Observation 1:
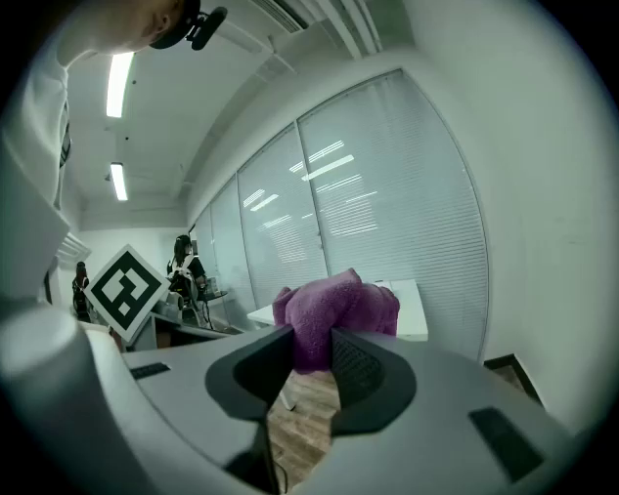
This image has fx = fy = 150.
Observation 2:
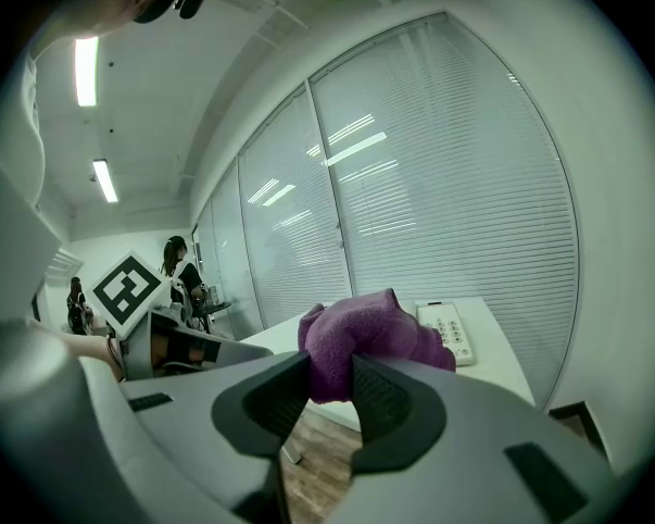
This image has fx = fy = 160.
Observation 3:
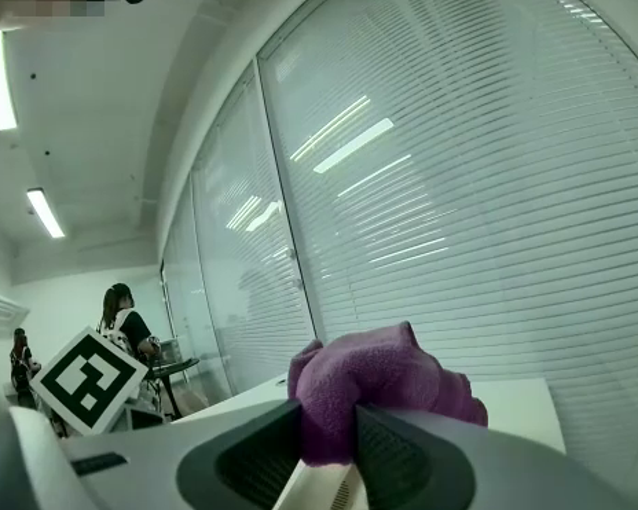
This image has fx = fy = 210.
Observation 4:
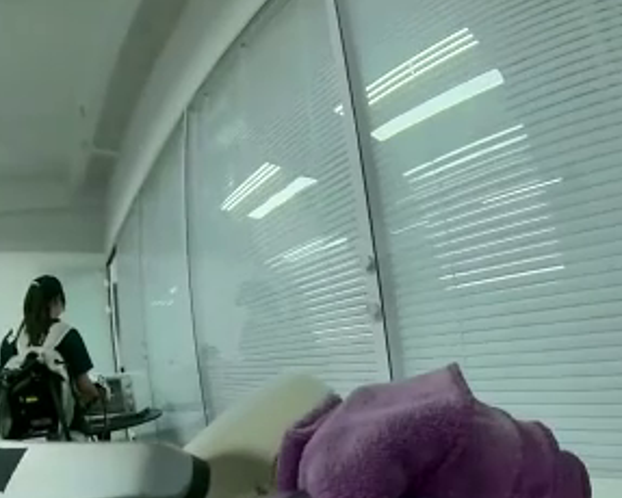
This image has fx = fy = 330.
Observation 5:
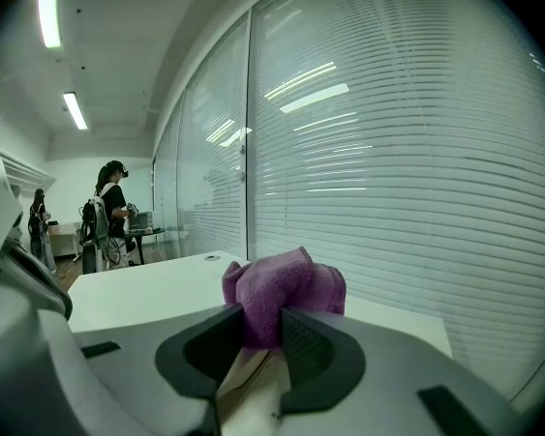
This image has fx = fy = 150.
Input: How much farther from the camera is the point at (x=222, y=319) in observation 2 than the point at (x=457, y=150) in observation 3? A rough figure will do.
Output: 2.28 metres
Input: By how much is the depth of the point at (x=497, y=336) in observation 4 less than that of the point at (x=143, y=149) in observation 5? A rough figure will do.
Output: 2.58 metres
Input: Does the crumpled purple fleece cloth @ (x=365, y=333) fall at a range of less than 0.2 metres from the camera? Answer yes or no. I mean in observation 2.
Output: Yes
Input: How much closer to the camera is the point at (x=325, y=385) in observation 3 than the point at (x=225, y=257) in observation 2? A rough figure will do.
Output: 1.95 metres
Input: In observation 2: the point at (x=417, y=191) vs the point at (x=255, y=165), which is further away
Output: The point at (x=255, y=165)
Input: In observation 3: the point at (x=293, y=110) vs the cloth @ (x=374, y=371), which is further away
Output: The point at (x=293, y=110)
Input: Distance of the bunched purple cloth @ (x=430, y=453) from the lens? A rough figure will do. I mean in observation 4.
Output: ~0.08 metres
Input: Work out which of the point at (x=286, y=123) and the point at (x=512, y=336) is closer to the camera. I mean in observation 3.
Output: The point at (x=512, y=336)
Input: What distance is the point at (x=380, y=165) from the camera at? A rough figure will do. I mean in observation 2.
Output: ~0.72 metres
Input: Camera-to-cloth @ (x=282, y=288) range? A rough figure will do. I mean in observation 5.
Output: ~0.09 metres
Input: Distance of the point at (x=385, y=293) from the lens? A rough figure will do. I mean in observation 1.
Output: ~0.11 metres
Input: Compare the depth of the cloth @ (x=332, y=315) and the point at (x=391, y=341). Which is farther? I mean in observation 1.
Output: The cloth @ (x=332, y=315)
